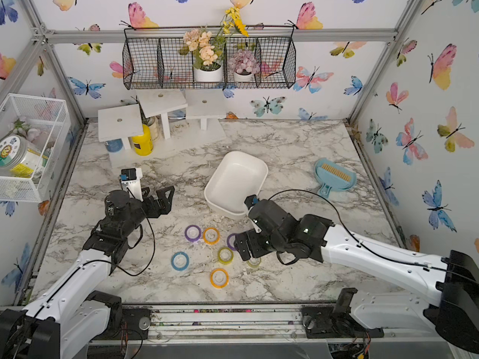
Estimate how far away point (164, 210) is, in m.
0.759
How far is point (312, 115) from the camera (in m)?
1.249
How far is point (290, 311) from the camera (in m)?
0.780
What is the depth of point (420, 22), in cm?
90.2
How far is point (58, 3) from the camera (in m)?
0.892
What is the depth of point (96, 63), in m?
1.056
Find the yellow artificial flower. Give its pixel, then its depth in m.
(235, 20), 0.829 m
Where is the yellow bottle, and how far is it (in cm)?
(142, 145), 104.0 cm
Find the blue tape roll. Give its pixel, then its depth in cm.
(173, 265), 85.0 cm
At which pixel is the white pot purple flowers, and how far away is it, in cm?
(244, 64), 88.9 cm
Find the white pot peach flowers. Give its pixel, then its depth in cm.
(206, 48), 82.0 cm
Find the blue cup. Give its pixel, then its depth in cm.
(115, 145), 107.7 cm
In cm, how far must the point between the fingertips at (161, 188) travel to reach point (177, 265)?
23.8
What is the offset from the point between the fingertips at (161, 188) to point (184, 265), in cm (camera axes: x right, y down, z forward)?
6.9, 23.2, 0.5
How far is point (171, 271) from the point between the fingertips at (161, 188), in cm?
24.8
